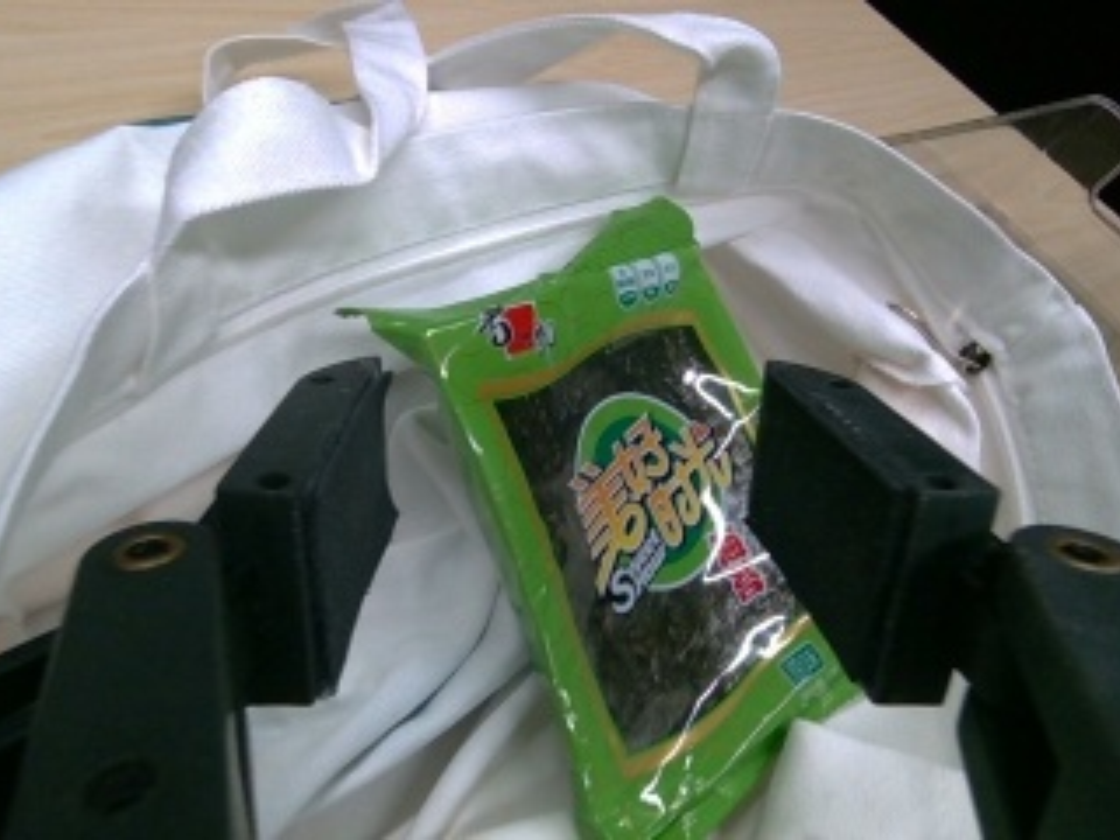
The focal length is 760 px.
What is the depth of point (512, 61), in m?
0.22
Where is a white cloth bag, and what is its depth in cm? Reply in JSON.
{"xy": [47, 348], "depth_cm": 14.6}
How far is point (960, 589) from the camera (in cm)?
7.9
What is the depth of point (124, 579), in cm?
6.8
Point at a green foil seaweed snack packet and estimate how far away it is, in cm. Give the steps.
Location: (593, 369)
Edge pixels: (534, 281), (751, 789)
Size in the image = √((751 − 534)² + (789 − 281)²) = 552 px
Physical size ≈ 13.2 cm
Distance from the camera = focal length × physical size ÷ size in the image = 760 × 13.2 ÷ 552 = 18.2 cm
